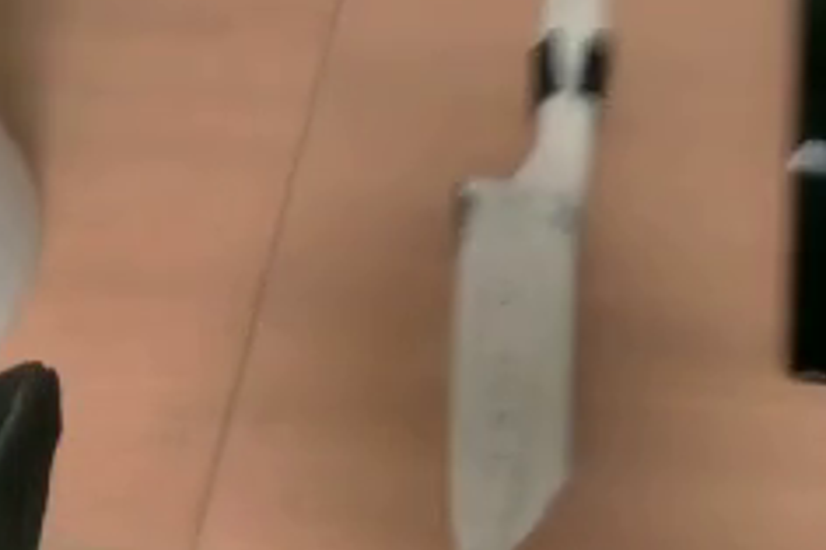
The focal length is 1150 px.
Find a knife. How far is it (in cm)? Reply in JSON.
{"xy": [519, 362], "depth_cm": 41.9}
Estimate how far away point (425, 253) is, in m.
0.453
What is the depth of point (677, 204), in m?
0.453
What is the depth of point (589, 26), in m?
0.478
